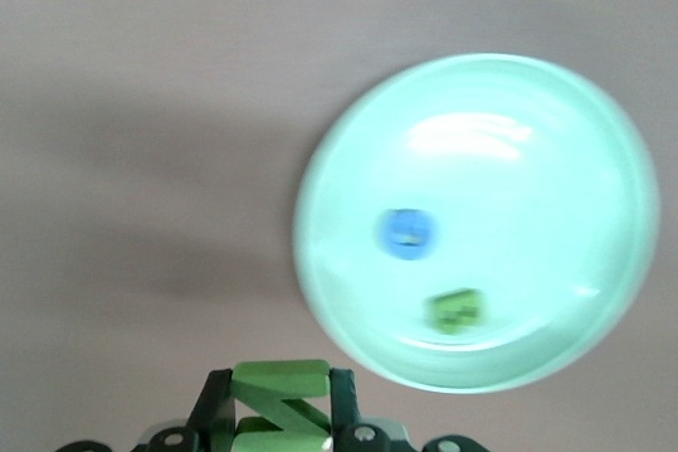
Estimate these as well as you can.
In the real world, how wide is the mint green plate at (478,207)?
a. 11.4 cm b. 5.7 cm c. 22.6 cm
c. 22.6 cm

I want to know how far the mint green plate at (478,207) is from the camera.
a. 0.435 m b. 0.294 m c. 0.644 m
b. 0.294 m

